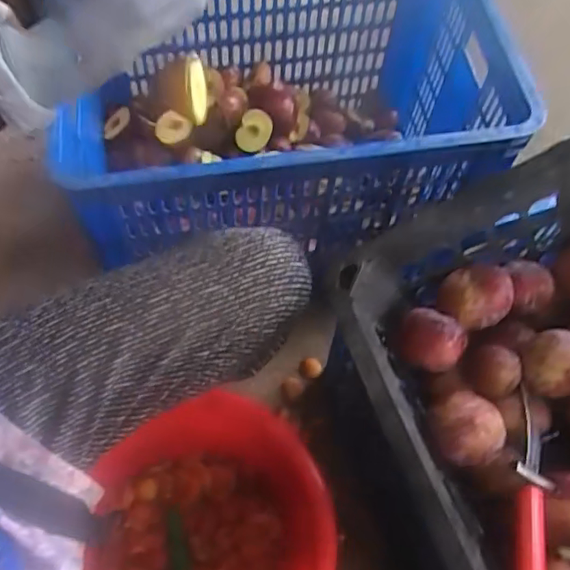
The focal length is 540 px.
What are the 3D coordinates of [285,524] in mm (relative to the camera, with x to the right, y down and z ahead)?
(-1, 275, 584)

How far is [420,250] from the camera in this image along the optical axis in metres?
0.430

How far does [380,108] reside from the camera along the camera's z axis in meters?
1.014

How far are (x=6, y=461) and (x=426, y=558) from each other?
1.798ft

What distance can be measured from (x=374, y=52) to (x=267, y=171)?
1.509ft

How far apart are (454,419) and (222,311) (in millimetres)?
196

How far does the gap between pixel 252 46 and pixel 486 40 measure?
1.115 ft

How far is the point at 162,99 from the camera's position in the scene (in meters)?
0.931

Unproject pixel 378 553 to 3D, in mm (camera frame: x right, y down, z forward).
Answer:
(124, 364, 699)

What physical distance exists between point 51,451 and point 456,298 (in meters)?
0.347

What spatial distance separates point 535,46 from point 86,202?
1.431m

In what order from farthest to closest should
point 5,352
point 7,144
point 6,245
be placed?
point 7,144, point 6,245, point 5,352

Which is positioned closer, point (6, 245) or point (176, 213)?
point (176, 213)

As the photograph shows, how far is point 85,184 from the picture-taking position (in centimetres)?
58.7

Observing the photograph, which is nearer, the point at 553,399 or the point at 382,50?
the point at 553,399

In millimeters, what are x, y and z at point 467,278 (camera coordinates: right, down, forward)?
(146, -1, 465)

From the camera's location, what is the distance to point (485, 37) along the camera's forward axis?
31.36 inches

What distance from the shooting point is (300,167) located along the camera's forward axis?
0.601 metres

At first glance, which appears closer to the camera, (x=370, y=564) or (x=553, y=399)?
(x=553, y=399)

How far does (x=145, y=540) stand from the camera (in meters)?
0.589

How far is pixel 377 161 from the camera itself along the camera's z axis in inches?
24.26

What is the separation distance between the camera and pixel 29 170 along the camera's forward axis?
3.274 ft

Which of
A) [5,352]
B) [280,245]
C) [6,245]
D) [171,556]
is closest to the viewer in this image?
[5,352]
